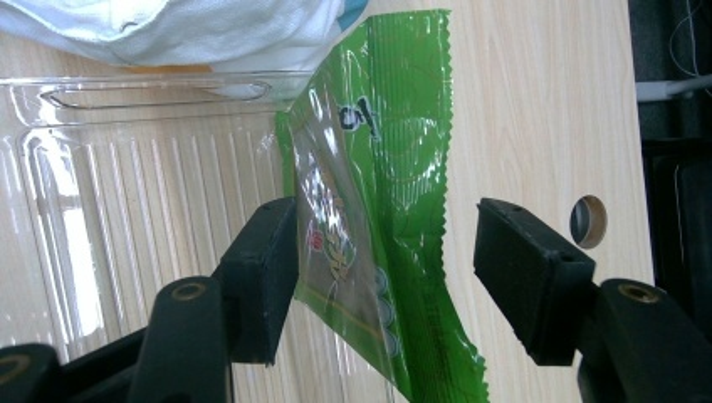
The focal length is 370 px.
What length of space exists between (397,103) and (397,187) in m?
0.023

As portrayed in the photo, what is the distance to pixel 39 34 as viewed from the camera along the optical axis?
130 mm

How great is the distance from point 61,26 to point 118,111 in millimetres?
104

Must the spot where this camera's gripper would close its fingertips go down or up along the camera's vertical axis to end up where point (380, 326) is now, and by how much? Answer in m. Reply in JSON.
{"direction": "down", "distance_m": 0.028}

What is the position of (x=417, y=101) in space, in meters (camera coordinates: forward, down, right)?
(0.093, -0.025, 0.016)

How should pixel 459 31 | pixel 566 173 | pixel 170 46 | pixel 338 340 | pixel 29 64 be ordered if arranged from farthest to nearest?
pixel 566 173 → pixel 459 31 → pixel 338 340 → pixel 29 64 → pixel 170 46

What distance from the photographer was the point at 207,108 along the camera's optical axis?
0.702ft

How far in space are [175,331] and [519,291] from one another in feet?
0.223

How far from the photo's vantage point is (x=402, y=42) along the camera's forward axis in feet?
0.311

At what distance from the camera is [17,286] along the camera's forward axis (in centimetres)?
18.5

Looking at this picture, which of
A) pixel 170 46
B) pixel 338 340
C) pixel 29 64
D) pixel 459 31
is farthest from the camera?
pixel 459 31

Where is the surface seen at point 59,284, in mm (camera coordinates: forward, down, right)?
(191, 44, -156)

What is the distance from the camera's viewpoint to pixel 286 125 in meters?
0.211

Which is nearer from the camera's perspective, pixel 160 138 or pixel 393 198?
pixel 393 198

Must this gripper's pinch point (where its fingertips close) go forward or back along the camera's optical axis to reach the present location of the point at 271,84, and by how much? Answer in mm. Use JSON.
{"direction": "forward", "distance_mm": 96}

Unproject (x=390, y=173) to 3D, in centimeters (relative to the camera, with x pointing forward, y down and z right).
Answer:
(10.0, -0.7, 1.0)

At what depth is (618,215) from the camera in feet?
1.136

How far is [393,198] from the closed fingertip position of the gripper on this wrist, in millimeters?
15

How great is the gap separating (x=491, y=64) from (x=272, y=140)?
7.20 inches

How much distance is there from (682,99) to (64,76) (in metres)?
1.766

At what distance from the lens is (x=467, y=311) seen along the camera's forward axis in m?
0.286

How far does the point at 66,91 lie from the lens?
0.190 meters

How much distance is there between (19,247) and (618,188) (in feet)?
1.486

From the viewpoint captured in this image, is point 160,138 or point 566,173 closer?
point 160,138

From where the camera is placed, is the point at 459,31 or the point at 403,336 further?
the point at 459,31

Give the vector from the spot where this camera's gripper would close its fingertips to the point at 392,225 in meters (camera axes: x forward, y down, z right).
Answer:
(-0.014, 0.000, 0.001)

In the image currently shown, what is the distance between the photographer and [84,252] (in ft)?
0.638
